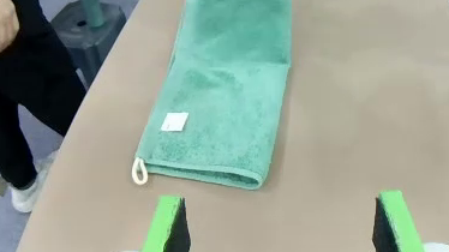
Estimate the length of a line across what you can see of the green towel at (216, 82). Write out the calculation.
Real span ≈ 16.9 cm
Edge pixels: (169, 73), (282, 95)
Apparent span = sqrt((282 - 169)^2 + (95 - 73)^2) = 115 px
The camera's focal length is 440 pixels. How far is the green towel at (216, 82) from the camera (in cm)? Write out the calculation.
Distance from the camera = focal length * real span / apparent span = 440 * 16.9 / 115 = 64.7 cm
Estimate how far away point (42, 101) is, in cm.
97.3
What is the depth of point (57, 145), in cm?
159.3
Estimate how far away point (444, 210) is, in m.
0.501
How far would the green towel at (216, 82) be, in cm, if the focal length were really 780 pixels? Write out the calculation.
Distance from the camera = focal length * real span / apparent span = 780 * 16.9 / 115 = 114.6 cm
